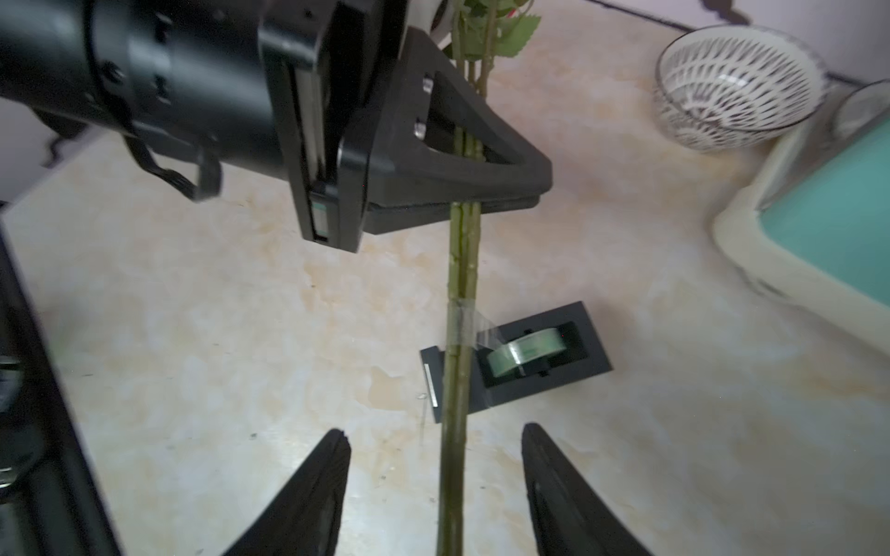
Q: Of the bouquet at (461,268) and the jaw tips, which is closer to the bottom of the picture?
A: The jaw tips are closer to the bottom edge than the bouquet at (461,268).
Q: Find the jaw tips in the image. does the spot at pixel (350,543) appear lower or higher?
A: The spot at pixel (350,543) is lower in the image.
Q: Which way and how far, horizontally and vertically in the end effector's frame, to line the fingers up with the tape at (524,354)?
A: It's 0.053 m right and 0.038 m down in the gripper's frame.
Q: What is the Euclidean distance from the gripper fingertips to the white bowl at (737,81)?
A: 0.402 m from the fingertips.
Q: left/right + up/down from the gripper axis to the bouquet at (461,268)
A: It's 0.010 m right and 0.033 m up.
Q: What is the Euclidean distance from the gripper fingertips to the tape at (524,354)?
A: 0.105 m from the fingertips.
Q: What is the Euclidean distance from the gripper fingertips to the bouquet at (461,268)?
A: 0.058 m from the fingertips.
